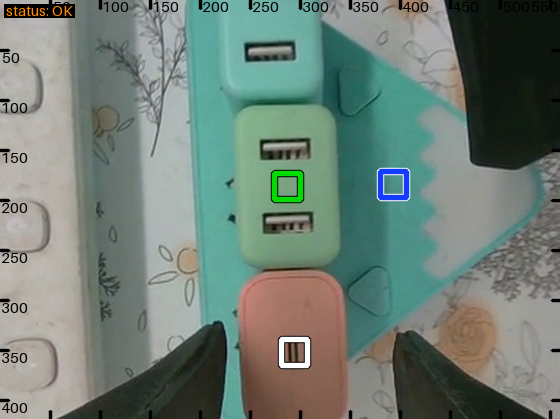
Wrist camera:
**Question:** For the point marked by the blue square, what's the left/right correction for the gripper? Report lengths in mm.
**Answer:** Right 27 millimetres

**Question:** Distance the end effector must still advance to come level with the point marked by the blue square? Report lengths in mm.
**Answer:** 62 millimetres

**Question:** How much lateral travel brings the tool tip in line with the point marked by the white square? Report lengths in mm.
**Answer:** Left 4 millimetres

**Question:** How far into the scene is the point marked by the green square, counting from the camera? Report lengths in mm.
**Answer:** 141 millimetres

